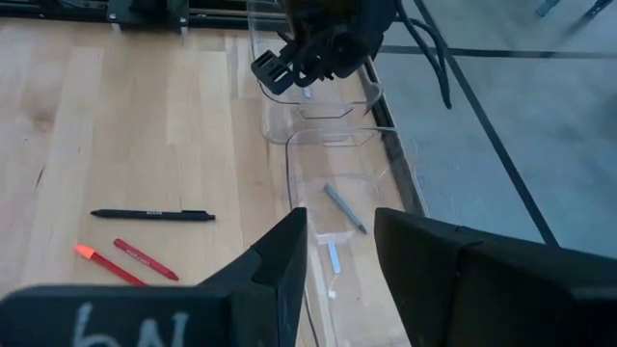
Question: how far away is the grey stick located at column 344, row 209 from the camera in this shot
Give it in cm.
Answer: 45.0 cm

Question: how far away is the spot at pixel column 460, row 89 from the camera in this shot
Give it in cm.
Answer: 204.8 cm

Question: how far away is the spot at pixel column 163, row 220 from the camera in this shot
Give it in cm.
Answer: 39.1 cm

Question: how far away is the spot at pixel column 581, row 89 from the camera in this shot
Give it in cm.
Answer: 233.9 cm

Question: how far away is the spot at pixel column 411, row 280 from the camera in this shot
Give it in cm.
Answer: 7.7 cm

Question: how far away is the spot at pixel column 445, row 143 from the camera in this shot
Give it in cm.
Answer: 178.1 cm

